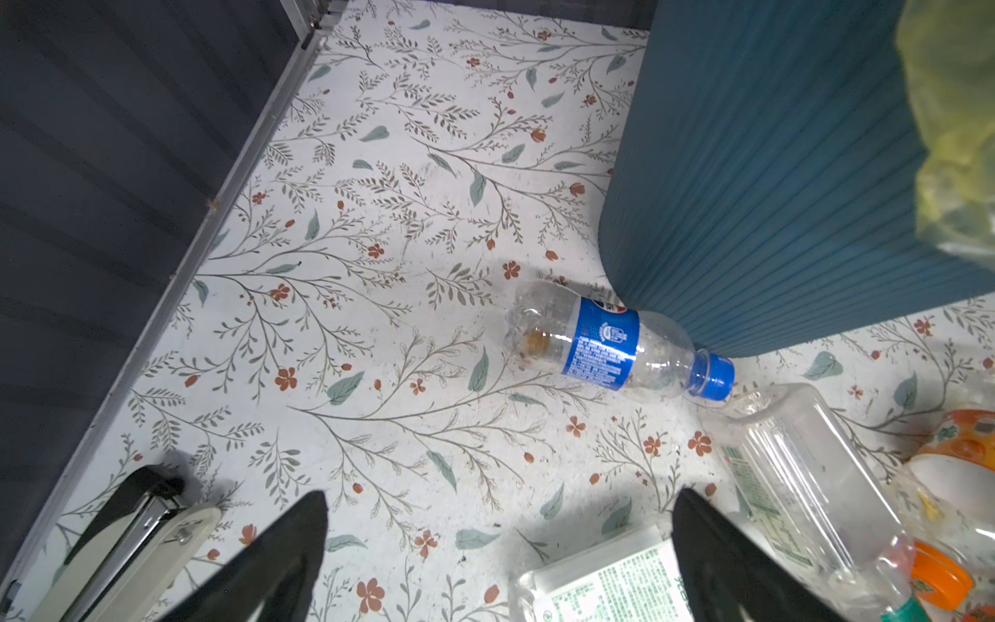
Operator: If this image were a map with north pointing down, which of the blue-labelled bottle at (607, 344) or the white-labelled bottle at (607, 587) would lie further north?
Robot: the white-labelled bottle
Operator: Nudging the blue-labelled bottle at (607, 344) sideways with fingers on its right side in the camera's view: toward the gripper or away from the gripper?
Robot: toward the gripper
Operator: Coming at the blue-labelled bottle at (607, 344) from the side nearest the gripper: is that from the left or right in the image?
Robot: left
